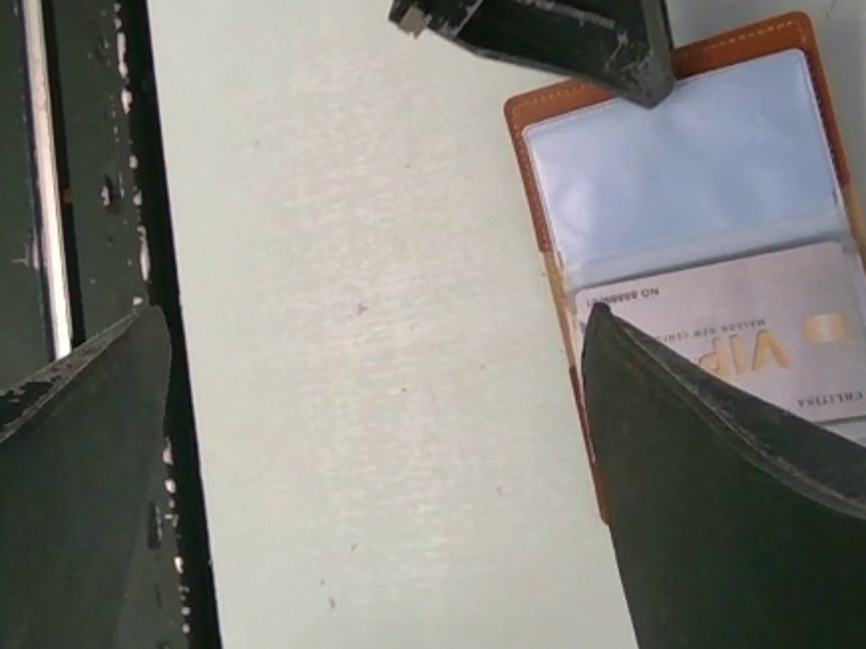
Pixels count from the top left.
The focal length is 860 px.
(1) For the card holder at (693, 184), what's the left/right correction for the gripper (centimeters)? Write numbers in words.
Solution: right by eleven centimetres
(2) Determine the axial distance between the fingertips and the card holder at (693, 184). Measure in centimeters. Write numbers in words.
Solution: eleven centimetres
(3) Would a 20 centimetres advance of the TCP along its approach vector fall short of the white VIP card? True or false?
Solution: false
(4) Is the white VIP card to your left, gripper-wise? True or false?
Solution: false
